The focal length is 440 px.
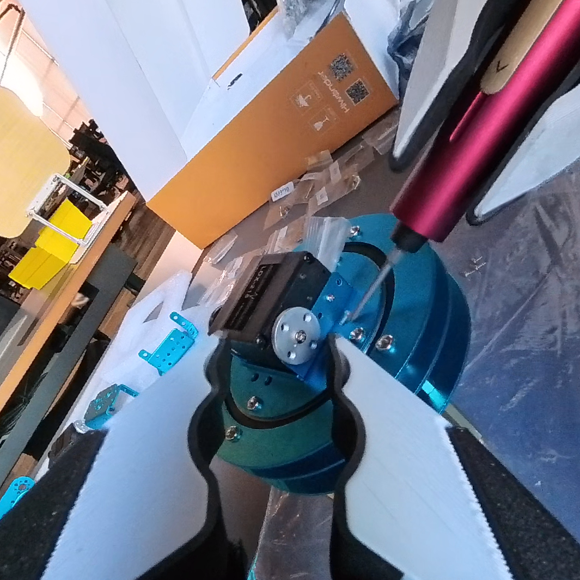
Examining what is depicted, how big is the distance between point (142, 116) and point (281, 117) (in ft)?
0.452

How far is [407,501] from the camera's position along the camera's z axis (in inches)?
2.80

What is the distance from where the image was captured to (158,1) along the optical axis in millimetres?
650

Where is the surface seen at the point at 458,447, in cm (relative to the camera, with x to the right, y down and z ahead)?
(3.4, 3.2, 8.4)

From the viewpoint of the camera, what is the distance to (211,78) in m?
0.770

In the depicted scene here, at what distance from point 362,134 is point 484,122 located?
1.132 ft

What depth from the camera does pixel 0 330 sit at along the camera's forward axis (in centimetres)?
178.9

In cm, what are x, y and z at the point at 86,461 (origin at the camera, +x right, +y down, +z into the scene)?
(-3.9, 3.3, 7.9)

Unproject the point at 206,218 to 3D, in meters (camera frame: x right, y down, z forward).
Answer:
(-0.101, -0.077, 0.545)

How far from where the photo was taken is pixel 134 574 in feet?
0.187

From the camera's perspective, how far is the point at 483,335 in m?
0.209

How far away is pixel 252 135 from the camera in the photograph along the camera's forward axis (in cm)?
46.9

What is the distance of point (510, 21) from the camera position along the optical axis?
0.402 feet

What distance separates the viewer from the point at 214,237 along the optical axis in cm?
56.6
